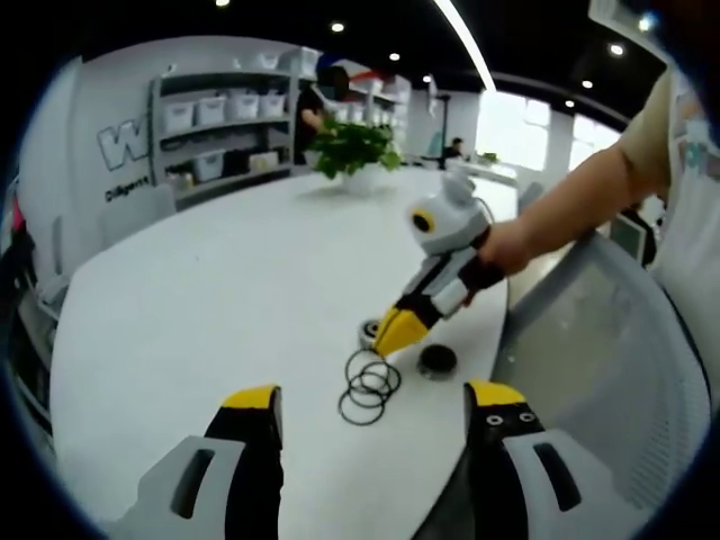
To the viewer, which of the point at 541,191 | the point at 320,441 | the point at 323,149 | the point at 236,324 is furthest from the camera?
the point at 541,191

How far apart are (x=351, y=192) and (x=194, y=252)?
0.614 metres

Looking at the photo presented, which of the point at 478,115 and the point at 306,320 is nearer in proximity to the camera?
the point at 306,320

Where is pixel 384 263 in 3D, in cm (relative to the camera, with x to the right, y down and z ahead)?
(2.9, -2.3, 44.7)

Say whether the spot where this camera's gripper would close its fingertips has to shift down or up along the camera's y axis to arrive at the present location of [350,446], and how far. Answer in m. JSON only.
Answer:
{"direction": "down", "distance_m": 0.094}

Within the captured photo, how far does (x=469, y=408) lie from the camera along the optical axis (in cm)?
8.6

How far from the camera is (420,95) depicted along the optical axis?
383.1 centimetres

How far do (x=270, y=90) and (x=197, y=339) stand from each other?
2.907 metres

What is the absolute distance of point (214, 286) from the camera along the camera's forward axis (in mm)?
365

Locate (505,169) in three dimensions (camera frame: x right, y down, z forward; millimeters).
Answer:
(2570, -2002, 3629)

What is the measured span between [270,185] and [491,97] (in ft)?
16.301

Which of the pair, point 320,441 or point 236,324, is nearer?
point 320,441

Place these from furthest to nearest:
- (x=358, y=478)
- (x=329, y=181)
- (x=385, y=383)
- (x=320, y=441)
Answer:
(x=329, y=181) → (x=385, y=383) → (x=320, y=441) → (x=358, y=478)

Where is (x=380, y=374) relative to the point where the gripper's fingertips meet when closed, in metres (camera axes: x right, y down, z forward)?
(0.010, 0.048, 0.130)

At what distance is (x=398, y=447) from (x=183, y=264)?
541mm

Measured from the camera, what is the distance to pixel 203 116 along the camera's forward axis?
128.2 cm

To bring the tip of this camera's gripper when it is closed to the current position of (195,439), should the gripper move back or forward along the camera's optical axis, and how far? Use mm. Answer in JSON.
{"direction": "back", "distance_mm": 63}

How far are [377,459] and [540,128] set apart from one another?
218.80 inches

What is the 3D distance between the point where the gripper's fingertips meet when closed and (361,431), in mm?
113

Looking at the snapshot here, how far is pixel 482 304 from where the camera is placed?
35.0cm

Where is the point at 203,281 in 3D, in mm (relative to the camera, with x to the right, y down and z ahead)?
(-313, 11, 374)

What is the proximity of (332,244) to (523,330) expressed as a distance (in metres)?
0.405

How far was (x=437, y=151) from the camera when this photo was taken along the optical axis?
185.0 centimetres

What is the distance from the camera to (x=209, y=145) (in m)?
1.798

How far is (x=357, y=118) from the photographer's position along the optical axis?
2.930 meters

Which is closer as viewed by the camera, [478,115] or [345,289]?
[345,289]

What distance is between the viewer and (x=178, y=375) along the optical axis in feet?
0.678
